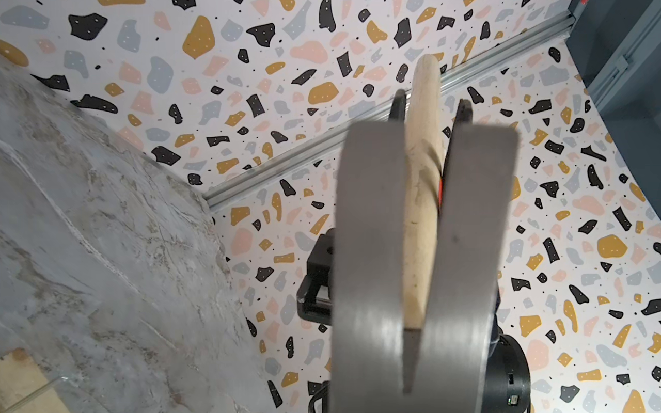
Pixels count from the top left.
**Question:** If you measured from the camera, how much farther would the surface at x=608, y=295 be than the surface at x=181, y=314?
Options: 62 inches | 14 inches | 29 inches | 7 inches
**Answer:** 7 inches

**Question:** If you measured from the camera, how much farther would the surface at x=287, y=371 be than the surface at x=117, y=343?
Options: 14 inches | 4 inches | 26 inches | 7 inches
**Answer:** 14 inches

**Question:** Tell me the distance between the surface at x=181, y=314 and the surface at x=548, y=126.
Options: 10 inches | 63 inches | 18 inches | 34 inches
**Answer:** 34 inches

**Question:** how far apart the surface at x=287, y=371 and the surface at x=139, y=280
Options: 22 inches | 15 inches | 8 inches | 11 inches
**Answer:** 15 inches

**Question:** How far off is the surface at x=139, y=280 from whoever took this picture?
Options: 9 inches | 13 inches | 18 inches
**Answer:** 18 inches

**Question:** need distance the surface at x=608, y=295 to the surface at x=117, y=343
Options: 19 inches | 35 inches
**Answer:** 35 inches

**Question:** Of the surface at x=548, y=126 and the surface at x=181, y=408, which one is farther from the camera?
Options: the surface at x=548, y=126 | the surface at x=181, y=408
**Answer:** the surface at x=548, y=126

